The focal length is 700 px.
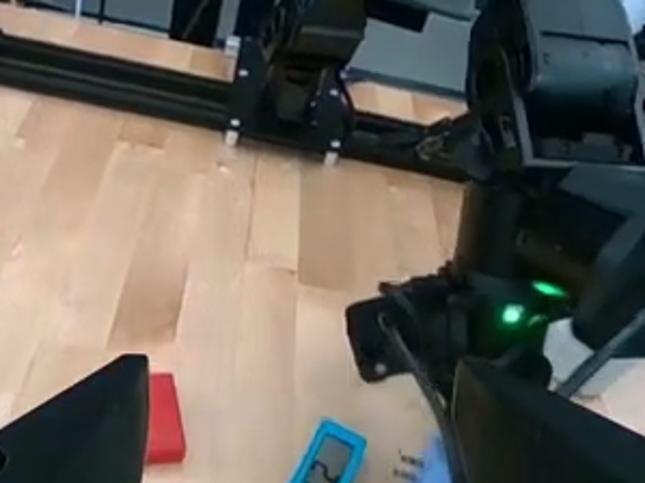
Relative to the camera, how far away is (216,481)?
44.4cm

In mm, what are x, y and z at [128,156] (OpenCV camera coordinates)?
(-191, -84, 670)

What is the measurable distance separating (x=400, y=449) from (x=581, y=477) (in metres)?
0.449

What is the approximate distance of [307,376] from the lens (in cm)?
53.2

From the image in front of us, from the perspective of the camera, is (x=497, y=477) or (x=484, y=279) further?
(x=484, y=279)

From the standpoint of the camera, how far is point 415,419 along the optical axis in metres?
0.531

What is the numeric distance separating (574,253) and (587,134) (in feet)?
0.199

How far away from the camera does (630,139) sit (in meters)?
0.367

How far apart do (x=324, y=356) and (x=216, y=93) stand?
1.160ft

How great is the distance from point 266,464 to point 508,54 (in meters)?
0.293

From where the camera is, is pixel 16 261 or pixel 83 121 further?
pixel 83 121

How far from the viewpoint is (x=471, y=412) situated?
102 mm

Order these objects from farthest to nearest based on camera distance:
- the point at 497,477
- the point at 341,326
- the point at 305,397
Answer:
the point at 341,326 > the point at 305,397 > the point at 497,477

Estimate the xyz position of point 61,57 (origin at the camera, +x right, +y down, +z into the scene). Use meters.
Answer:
(-0.286, -0.202, 0.739)

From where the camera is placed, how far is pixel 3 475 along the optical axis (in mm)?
62

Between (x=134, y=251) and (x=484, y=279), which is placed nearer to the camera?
(x=484, y=279)

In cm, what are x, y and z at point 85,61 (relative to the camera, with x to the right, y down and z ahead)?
(-26.1, -19.8, 74.5)

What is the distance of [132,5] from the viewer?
263.1 cm

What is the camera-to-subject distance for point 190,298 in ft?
1.827

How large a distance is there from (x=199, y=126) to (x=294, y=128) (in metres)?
0.101

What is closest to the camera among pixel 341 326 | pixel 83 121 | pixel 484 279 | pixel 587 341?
pixel 587 341

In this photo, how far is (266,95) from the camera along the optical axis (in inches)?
29.42

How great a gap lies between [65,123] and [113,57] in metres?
0.129
